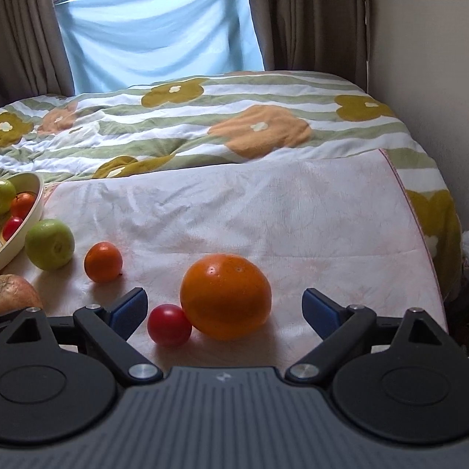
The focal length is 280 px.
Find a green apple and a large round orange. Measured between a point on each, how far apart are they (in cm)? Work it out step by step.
Green apple: at (50, 243), depth ≈ 22.2 cm
Large round orange: at (226, 296), depth ≈ 16.1 cm
Difference across the image ≈ 16.6 cm
Depth difference = 22.2 - 16.1 = 6.1 cm
Total distance = √(difference across the image² + depth difference²) = √(16.6² + 6.1²) = 17.7 cm
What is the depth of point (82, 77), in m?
1.36
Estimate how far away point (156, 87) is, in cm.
105.8
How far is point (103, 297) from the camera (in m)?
0.22
